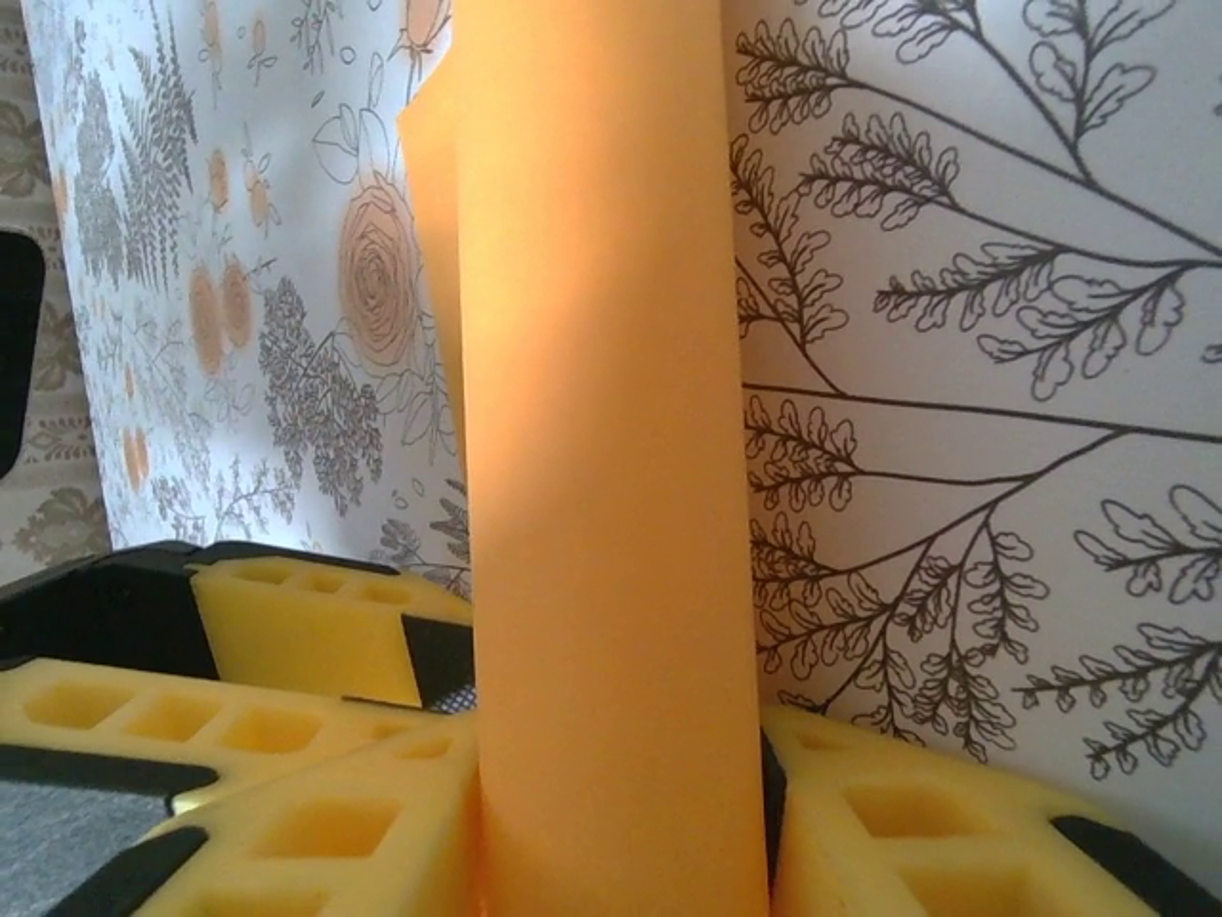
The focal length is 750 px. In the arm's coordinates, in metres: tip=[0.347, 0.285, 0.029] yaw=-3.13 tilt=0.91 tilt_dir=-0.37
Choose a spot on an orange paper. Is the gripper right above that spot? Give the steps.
Orange paper: at (596, 247)
Where the gripper would land: (713, 702)
Gap right in the picture ≈ 0.012 m, after correcting for the viewing angle (in raw pixels, the point is left of the landing spot)
Gap up in the picture ≈ 0.058 m
Picture right, in the arm's axes = (cos(yaw), sin(yaw)) = (cos(-3.13), sin(-3.13)) = (-1.000, -0.012)
Picture up, in the arm's axes = (-sin(yaw), cos(yaw)) = (0.012, -1.000)
Move = gap right * picture right + gap up * picture up = 0.012 * (-1.000, -0.012) + 0.058 * (0.012, -1.000) = (-0.011, -0.058) m
New position = tip + move = (0.347, 0.285) + (-0.011, -0.058) = (0.336, 0.227) m
Length of the move = sqrt((-0.011)^2 + (-0.058)^2) = 0.059 m
Lined up (within 0.02 m)? 0.059 >= 0.02, so no
